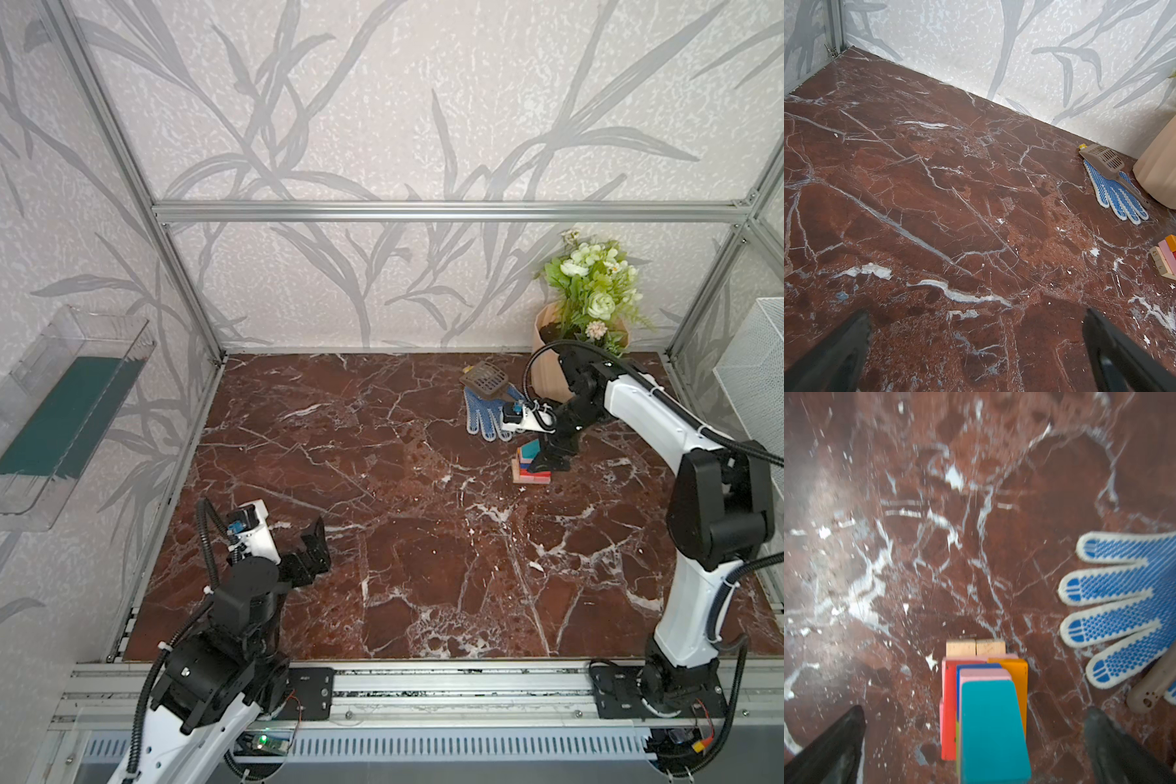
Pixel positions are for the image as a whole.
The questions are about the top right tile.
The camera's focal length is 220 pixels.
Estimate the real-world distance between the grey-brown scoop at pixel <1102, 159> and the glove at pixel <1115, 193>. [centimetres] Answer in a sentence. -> The distance of the grey-brown scoop at pixel <1102, 159> from the glove at pixel <1115, 193> is about 8.7cm.
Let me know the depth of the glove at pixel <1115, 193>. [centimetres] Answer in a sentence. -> From the lens, the glove at pixel <1115, 193> is about 50.5cm away.
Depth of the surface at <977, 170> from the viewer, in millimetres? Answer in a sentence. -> The distance between the lens and the surface at <977, 170> is 397mm.
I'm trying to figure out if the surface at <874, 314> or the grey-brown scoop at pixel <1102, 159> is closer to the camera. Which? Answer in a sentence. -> Of the surface at <874, 314> and the grey-brown scoop at pixel <1102, 159>, the shallower in depth is the surface at <874, 314>.
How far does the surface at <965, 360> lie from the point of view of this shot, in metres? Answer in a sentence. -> The depth of the surface at <965, 360> is 0.220m.
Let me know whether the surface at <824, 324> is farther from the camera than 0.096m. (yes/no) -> yes
